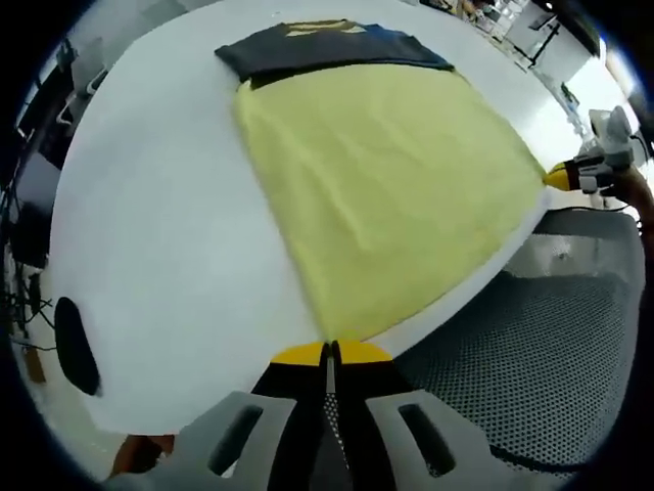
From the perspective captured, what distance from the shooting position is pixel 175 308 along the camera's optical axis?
11.7 centimetres

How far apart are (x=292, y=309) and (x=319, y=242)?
4.5 centimetres

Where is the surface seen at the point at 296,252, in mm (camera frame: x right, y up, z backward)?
(-22, -4, -136)

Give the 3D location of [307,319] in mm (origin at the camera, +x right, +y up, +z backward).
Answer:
(-15, -45, -127)

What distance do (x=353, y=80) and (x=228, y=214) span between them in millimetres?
189

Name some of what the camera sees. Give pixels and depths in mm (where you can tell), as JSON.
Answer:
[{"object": "folded dark garment", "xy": [327, 46]}, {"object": "white tabletop", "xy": [164, 235], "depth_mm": 127}, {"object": "yellow garment", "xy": [388, 205], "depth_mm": 151}]

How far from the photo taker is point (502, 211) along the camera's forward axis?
0.554 feet

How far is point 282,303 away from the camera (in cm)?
12.8

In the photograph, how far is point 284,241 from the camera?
13.7cm

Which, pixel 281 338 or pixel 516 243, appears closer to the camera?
pixel 281 338

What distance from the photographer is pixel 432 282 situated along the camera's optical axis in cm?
14.3

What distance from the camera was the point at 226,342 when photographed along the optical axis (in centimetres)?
11.7

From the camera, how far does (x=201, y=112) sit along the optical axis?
0.156 m

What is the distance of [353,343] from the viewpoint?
4.11 inches

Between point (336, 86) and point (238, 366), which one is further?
point (336, 86)

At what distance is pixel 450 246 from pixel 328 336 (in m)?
0.112

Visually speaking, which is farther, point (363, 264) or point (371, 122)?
point (371, 122)

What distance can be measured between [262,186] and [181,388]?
16.3 cm
